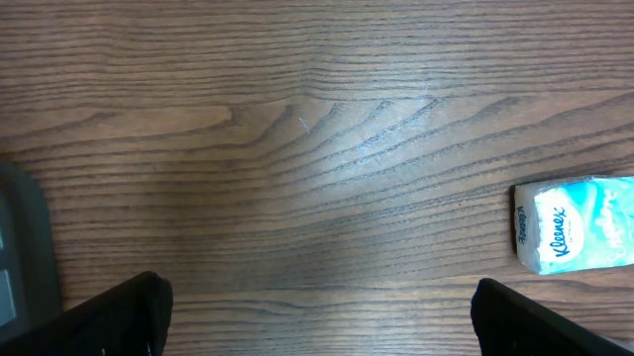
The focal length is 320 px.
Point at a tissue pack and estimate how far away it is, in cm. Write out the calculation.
Location: (576, 211)
Opposite edges: (571, 179), (581, 269)
Size in pixels = √((581 − 571)² + (269 − 179)²) = 91 px
Real size ≈ 5.4 cm
Depth = focal length × real size / size in pixels = 320 × 5.4 / 91 = 19.0 cm
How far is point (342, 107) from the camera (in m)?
0.206
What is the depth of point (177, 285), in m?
0.212
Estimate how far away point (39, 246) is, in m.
0.191
